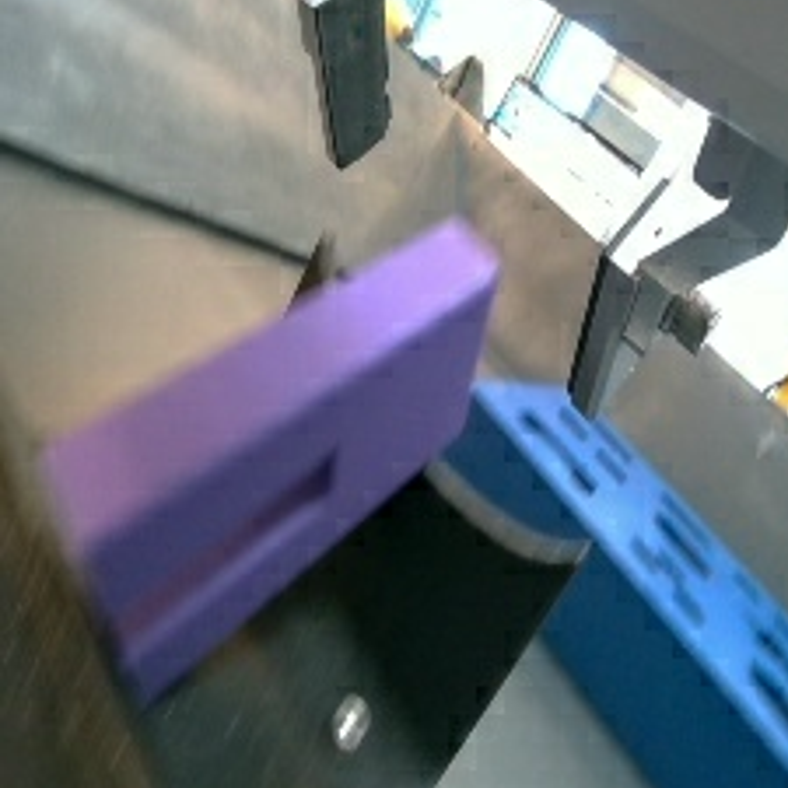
Tell me the actual length of the purple block seen at x=183, y=509. Roughly is fine. Answer in a sentence.
=> Physically, the purple block seen at x=183, y=509 is about 0.10 metres in length.
